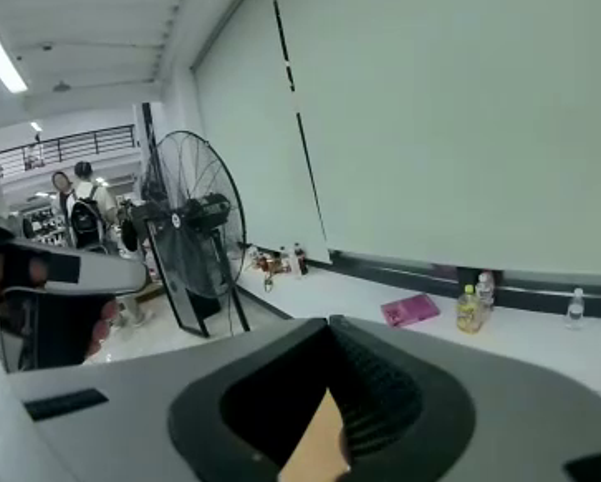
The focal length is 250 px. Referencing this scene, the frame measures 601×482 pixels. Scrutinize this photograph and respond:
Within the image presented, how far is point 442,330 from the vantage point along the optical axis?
0.951 meters

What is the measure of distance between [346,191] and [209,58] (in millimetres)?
2092

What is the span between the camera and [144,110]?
14.984 ft

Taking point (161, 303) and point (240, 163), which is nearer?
point (240, 163)

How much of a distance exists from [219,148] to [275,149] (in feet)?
3.466

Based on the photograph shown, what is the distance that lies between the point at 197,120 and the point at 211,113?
14.53 inches

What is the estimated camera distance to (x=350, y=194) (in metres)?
1.272

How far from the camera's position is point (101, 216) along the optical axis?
2015mm

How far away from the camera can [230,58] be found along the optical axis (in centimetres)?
175.4

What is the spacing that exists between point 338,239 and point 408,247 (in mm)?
457

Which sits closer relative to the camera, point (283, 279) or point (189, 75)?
point (283, 279)

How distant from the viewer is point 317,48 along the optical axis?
107.7 cm

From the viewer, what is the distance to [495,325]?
846 millimetres

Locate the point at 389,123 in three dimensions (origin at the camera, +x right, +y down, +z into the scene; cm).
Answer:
(38.0, -49.7, 94.9)

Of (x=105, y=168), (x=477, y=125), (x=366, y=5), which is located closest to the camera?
(x=477, y=125)

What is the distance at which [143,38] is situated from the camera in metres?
1.935

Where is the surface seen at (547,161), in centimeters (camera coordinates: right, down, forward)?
(78.4, -22.4, 55.5)

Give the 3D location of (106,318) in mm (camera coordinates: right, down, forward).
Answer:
(-161, 69, 185)

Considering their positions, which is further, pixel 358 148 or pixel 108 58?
pixel 108 58

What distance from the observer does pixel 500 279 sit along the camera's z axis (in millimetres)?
1009

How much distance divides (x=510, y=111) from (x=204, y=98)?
2.755 m

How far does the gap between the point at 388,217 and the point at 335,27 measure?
983 mm

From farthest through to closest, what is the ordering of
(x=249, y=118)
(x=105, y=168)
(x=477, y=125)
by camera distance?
(x=105, y=168)
(x=249, y=118)
(x=477, y=125)
